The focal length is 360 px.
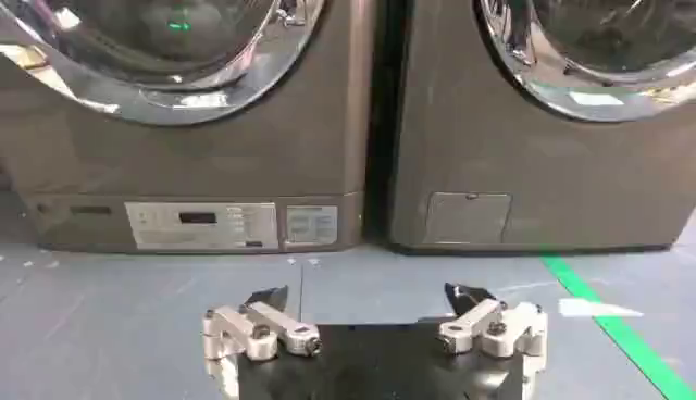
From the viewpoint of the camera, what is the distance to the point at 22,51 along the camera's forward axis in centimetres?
43.4

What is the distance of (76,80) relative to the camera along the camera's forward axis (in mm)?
453

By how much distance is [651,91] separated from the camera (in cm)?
45.4

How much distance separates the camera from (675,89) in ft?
1.483

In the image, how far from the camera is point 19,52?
1.423 ft

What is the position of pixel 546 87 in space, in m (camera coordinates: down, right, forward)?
(-0.150, 0.250, 0.449)

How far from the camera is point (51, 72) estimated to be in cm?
44.6

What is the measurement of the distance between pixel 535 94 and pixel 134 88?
0.522m

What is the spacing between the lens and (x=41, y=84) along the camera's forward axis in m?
0.451

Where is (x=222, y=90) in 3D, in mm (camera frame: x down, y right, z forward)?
(-147, -165, 454)

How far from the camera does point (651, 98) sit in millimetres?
458

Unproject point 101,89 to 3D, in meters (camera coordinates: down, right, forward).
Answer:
(-0.151, -0.326, 0.458)

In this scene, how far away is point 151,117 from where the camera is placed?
1.541 feet

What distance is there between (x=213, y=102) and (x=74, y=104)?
0.188 meters
